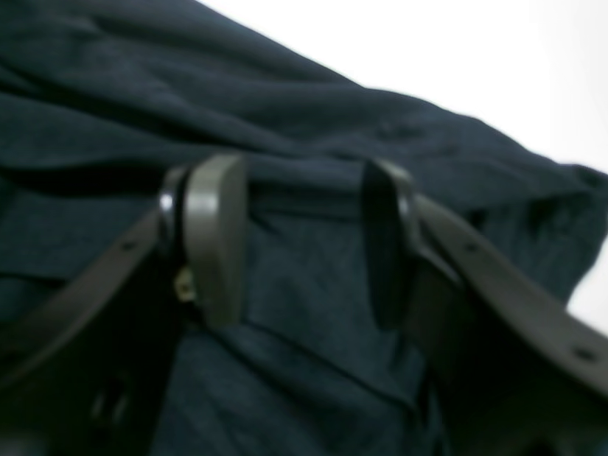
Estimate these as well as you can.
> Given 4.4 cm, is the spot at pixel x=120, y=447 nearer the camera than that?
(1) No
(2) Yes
1
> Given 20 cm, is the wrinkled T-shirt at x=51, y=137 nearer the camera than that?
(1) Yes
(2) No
1
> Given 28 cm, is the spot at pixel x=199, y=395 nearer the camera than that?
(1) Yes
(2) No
1
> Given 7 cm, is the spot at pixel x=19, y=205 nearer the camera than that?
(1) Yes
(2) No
2
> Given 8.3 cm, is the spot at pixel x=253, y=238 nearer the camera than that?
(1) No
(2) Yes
1
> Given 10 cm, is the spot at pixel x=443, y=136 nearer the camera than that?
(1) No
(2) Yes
1
